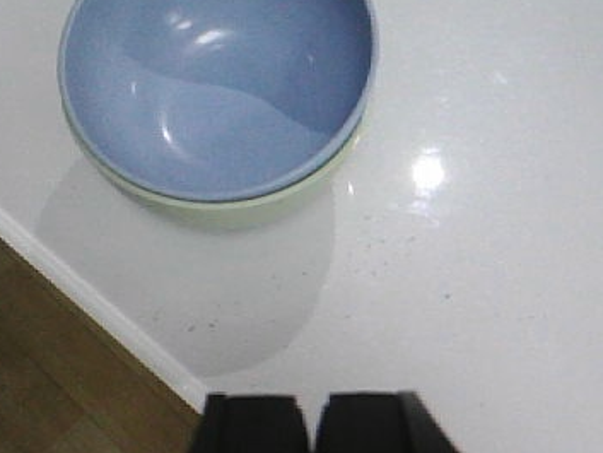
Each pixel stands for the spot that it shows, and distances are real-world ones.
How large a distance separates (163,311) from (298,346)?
0.204 ft

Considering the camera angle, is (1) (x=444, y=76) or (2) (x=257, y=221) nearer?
(2) (x=257, y=221)

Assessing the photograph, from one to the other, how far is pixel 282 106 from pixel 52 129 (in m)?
0.116

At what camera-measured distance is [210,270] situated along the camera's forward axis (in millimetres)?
384

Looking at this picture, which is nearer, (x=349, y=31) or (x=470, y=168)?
(x=349, y=31)

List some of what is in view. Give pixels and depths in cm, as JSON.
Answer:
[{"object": "green bowl", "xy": [233, 202], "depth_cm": 33.4}, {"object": "blue bowl", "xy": [216, 52], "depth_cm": 41.4}]

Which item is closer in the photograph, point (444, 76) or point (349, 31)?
point (349, 31)

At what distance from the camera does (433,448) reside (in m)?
0.095

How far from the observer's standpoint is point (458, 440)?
35.1 cm

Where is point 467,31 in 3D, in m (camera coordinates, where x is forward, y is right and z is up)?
(0.458, 0.090, 0.106)

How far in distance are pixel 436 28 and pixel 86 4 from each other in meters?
0.191

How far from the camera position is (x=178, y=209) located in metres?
0.339

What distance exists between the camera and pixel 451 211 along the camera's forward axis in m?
0.403

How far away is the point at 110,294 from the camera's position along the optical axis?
1.238 ft

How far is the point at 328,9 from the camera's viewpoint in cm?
38.3

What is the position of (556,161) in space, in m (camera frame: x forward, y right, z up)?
(0.418, 0.126, 0.032)

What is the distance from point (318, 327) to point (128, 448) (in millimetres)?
871

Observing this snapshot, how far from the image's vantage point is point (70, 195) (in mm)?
402
